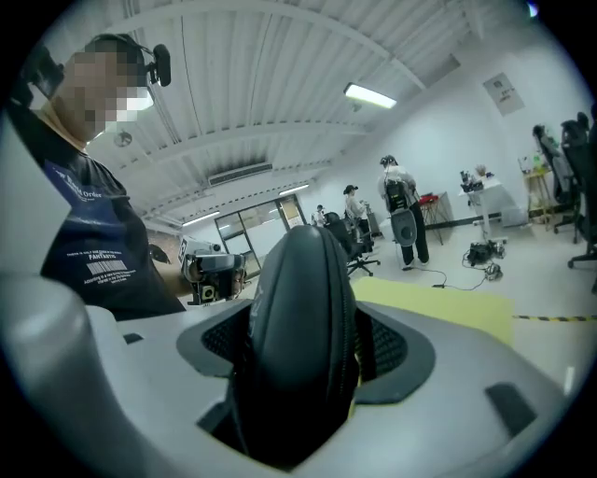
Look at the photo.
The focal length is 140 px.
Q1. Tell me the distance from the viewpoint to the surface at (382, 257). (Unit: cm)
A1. 256.3 cm

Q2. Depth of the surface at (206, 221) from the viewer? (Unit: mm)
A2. 4640 mm

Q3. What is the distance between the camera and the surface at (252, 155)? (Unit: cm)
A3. 278.6 cm

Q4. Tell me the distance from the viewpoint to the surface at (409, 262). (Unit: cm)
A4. 176.1 cm

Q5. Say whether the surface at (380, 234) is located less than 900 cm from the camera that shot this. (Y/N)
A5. Y

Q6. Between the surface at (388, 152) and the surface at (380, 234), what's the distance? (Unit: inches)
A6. 94.6 in

